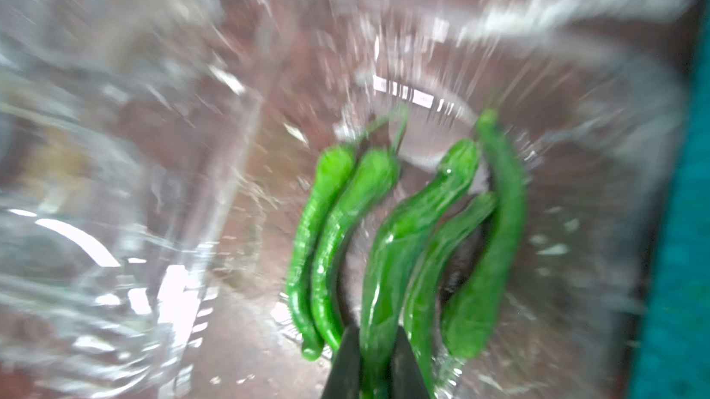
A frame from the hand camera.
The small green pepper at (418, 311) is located 1.5in from the end effector's fingertips.
